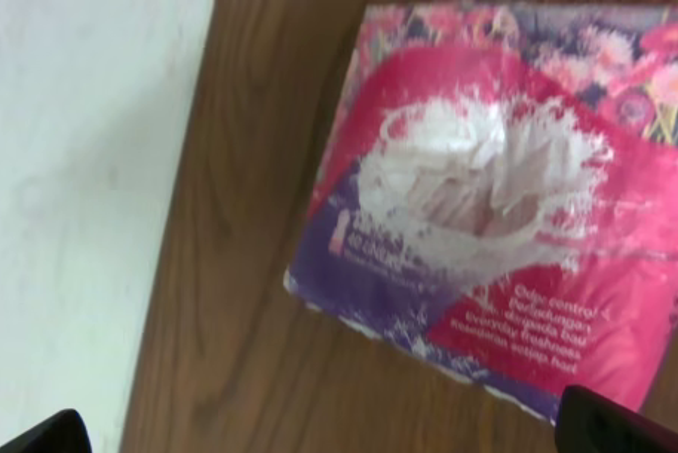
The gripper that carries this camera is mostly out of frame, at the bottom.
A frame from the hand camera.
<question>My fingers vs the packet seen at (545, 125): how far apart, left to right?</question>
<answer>right 6.9 cm</answer>
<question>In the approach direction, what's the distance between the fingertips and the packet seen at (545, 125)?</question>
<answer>around 7.3 cm</answer>
